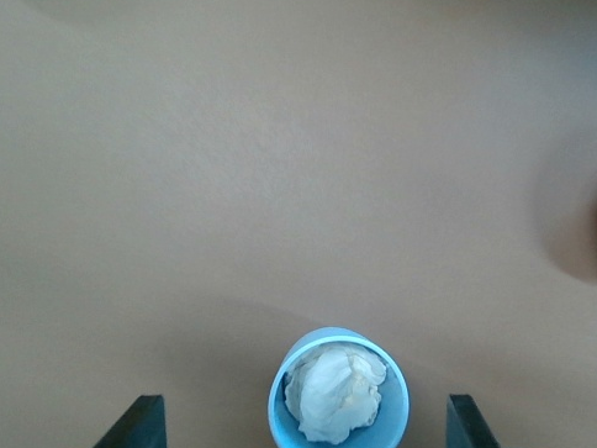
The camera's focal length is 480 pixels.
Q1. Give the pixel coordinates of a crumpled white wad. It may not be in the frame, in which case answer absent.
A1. <333, 391>

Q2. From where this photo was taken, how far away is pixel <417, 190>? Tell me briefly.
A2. It's 38 centimeters away.

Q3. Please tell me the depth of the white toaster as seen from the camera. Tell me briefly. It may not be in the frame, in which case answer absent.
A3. absent

